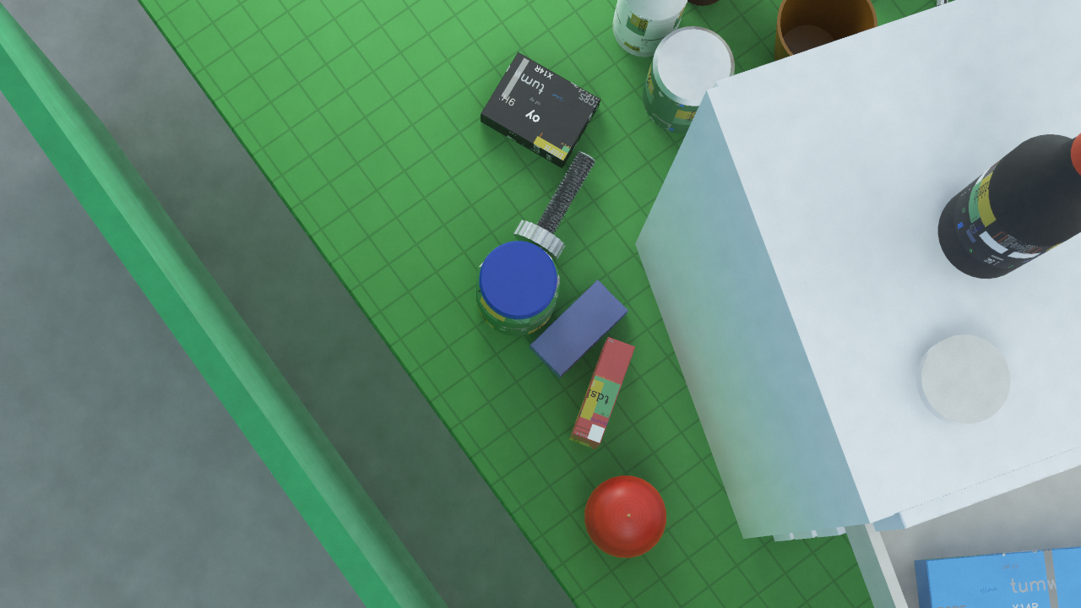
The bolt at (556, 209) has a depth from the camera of 1.65 meters.
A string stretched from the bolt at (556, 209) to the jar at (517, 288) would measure 0.12 meters.
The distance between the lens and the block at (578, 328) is 1.64 meters.
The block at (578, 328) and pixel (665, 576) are 0.24 meters apart.
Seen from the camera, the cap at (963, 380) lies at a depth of 1.11 meters.
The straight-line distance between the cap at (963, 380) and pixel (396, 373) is 1.29 meters.
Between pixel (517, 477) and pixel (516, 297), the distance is 0.19 meters.
